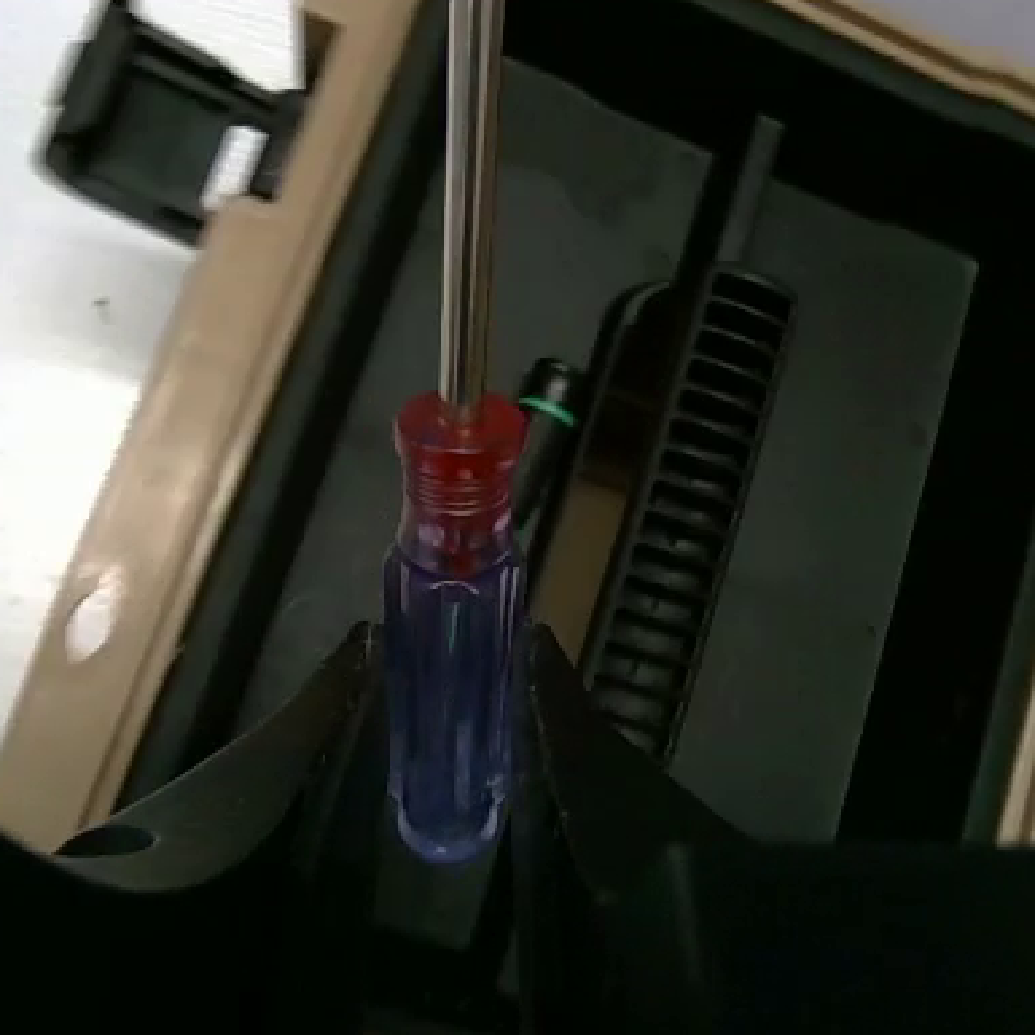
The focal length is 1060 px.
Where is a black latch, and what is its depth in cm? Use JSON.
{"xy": [149, 103], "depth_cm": 27.4}
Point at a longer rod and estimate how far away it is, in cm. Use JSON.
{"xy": [471, 168], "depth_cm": 10.7}
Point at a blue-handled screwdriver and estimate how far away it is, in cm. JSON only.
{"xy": [452, 573], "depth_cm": 13.3}
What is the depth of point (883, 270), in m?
0.326
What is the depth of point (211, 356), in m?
0.238
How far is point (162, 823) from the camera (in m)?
0.079
